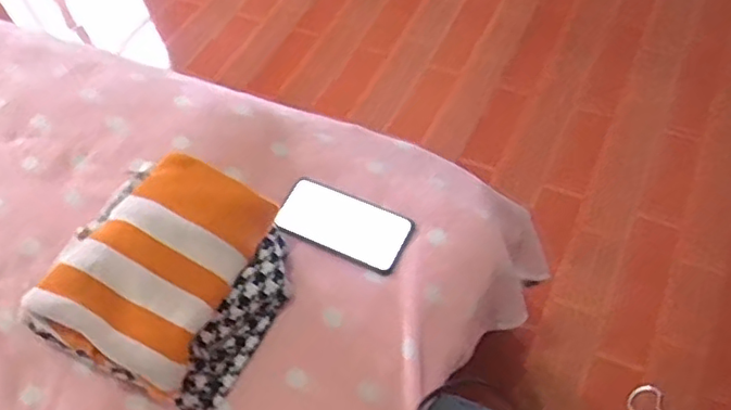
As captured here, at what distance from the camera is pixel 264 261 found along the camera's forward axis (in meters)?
0.692

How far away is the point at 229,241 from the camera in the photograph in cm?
68.9

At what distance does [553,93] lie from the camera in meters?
1.706

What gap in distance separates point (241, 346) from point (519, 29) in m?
1.462

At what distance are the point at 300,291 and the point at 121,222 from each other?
20.7 cm

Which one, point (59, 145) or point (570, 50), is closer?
point (59, 145)

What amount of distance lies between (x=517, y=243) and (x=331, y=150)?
1.046 feet

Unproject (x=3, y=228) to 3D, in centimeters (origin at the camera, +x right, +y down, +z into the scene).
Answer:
(-43.8, 2.9, 77.4)

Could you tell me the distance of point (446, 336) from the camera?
0.698 m

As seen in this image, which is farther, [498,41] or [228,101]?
[498,41]

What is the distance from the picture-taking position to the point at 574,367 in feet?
3.808

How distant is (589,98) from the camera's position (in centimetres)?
158.3

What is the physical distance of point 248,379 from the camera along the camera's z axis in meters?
0.684

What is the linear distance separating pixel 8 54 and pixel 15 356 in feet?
1.640

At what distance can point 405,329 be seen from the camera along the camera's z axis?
69.2cm

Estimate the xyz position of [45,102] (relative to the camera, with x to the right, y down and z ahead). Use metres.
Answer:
(-0.439, -0.140, 0.880)

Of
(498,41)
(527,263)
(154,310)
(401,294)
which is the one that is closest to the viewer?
(154,310)

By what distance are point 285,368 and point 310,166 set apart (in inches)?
10.50

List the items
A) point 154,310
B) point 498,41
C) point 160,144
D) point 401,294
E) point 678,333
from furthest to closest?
point 498,41 > point 678,333 > point 160,144 > point 401,294 > point 154,310

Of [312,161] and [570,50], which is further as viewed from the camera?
[570,50]

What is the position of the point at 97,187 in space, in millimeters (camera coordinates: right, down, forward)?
(-335, -22, 795)

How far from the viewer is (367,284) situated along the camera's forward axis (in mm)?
728
